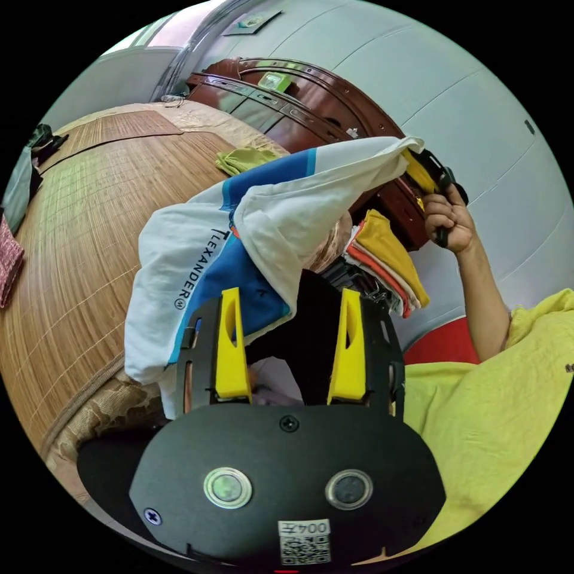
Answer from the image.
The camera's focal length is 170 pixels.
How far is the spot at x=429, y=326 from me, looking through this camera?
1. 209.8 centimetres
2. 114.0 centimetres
2
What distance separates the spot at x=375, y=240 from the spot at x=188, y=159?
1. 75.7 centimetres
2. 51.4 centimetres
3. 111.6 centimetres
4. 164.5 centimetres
1
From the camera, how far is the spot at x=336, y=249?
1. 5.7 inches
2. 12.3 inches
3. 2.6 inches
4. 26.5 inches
4
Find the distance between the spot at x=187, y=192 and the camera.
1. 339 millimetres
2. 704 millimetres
1
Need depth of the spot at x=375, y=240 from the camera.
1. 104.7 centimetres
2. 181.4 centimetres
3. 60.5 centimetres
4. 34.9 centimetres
3
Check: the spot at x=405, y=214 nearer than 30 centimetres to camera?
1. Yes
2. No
2
